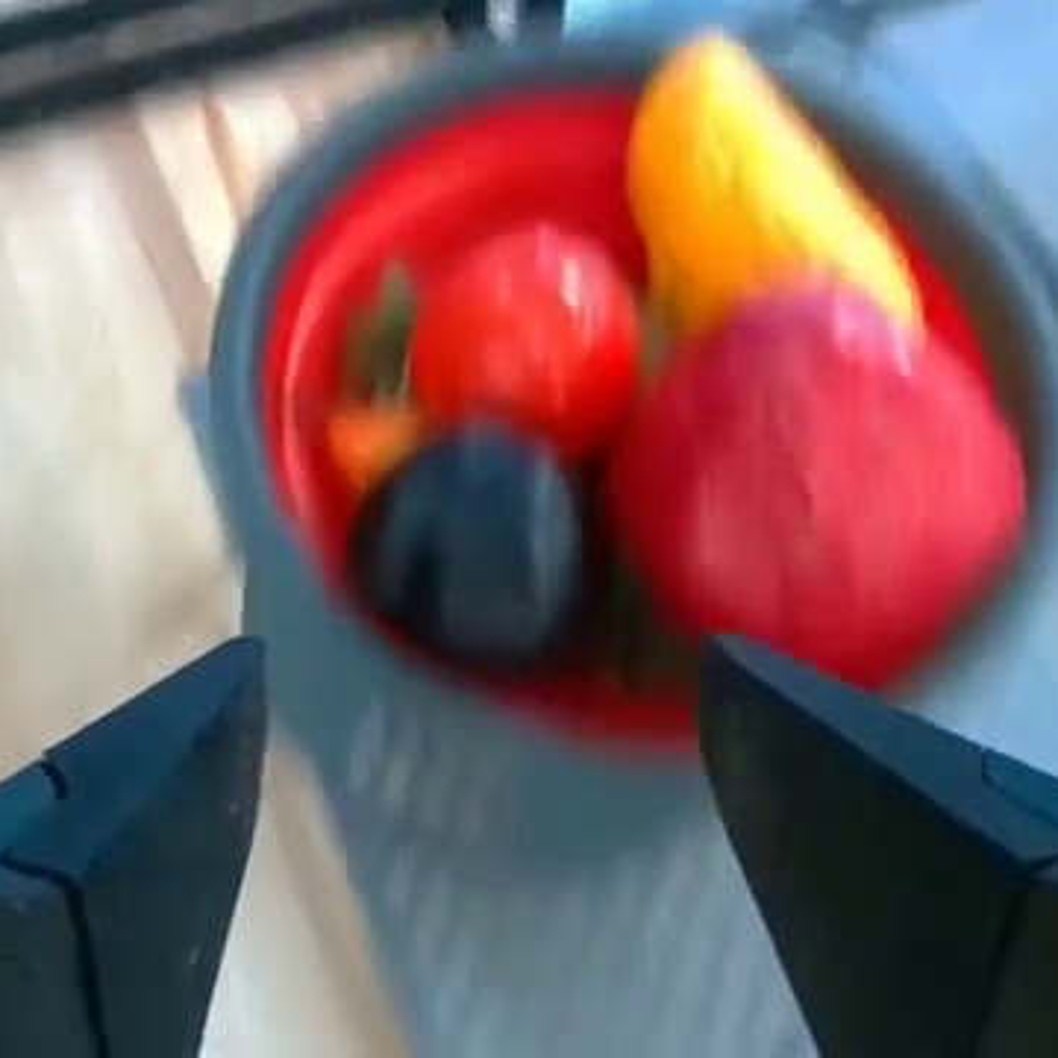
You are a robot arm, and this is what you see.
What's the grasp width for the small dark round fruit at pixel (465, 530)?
About 50 millimetres across.
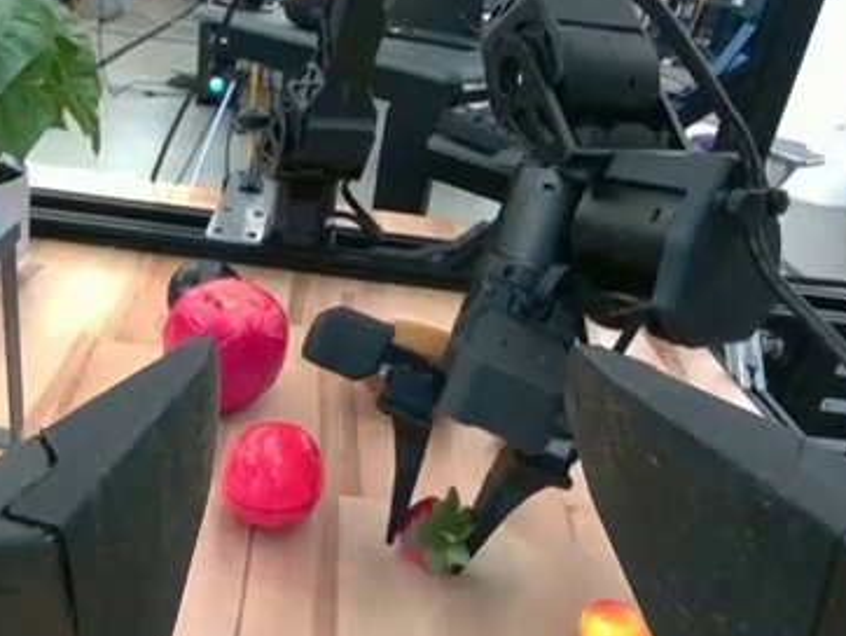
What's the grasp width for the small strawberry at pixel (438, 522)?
About 34 millimetres across.
